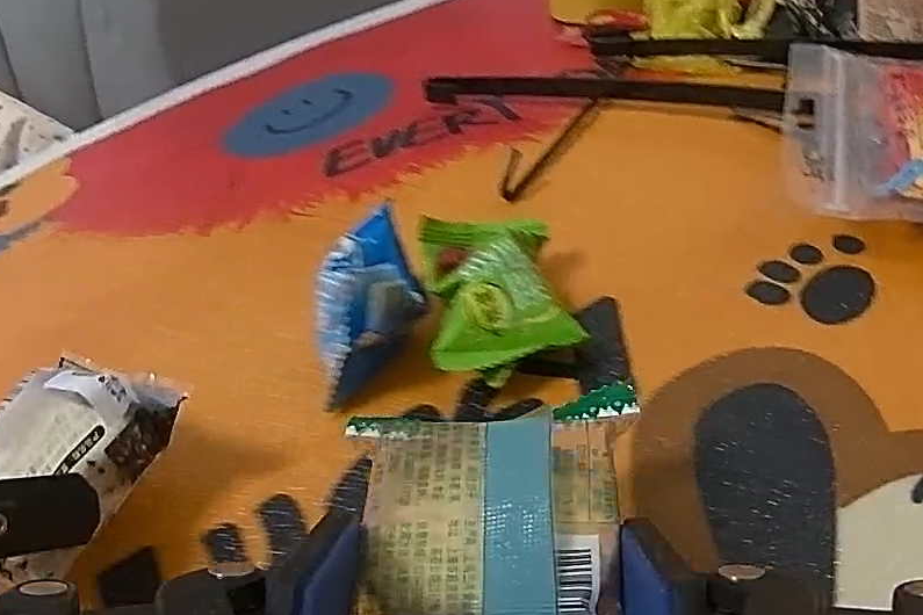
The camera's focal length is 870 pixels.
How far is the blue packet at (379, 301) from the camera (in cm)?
26.4
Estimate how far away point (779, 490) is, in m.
0.204
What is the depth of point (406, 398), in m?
0.258
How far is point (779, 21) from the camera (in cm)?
38.7
